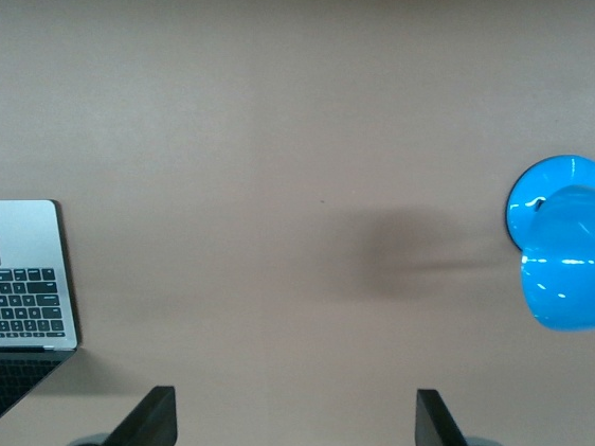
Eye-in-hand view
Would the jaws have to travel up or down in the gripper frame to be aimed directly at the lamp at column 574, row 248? Up.
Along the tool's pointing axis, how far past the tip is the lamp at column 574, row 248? Approx. 5.5 in.
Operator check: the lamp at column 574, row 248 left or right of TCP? Right.
